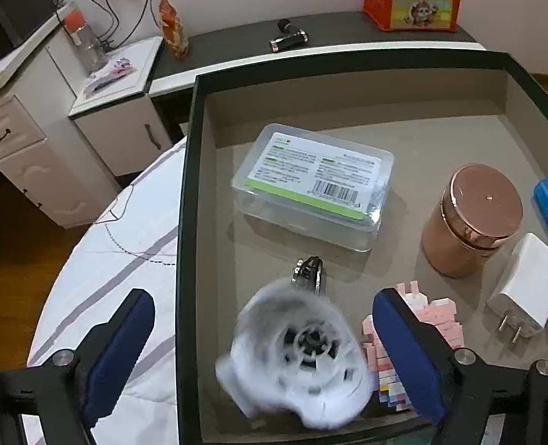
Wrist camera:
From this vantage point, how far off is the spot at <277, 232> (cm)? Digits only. 19.8
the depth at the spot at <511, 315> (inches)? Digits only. 5.4
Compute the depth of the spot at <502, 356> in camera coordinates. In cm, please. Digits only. 13.6
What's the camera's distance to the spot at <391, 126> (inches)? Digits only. 9.2
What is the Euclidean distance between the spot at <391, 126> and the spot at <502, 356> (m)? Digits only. 0.188
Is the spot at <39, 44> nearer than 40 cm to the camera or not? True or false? False.
